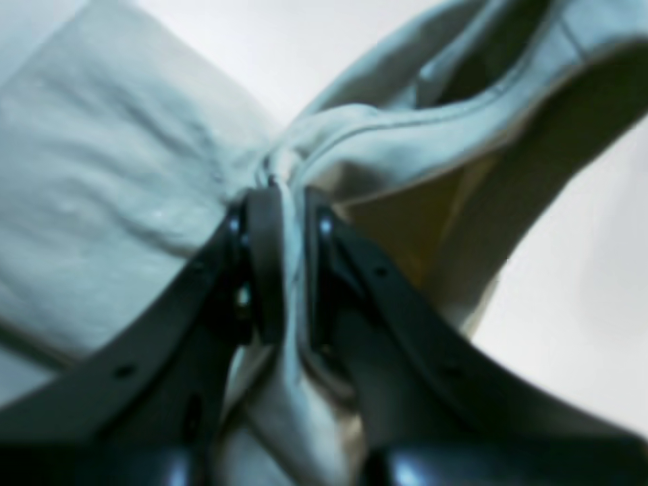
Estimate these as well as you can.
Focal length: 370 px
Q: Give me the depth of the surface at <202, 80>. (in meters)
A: Roughly 0.205 meters.
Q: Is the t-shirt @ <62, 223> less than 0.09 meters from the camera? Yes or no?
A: No.
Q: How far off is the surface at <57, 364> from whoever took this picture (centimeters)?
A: Roughly 15.8 centimeters.
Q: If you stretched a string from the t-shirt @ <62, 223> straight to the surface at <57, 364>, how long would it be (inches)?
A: Roughly 2.5 inches.
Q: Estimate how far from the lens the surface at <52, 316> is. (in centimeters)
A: Roughly 15.4 centimeters.
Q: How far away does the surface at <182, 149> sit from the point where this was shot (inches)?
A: Roughly 7.2 inches.
